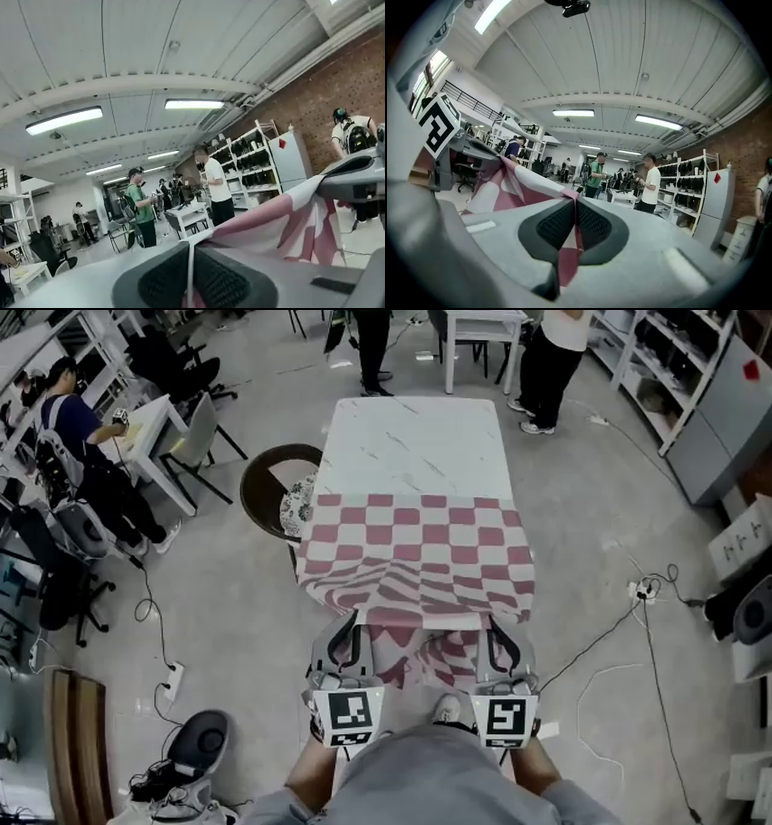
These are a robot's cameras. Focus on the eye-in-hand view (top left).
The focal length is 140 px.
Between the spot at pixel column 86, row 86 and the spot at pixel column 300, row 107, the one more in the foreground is the spot at pixel column 86, row 86.
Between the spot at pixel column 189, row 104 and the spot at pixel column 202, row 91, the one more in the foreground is the spot at pixel column 189, row 104.
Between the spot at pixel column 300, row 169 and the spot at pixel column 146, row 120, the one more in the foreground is the spot at pixel column 300, row 169.
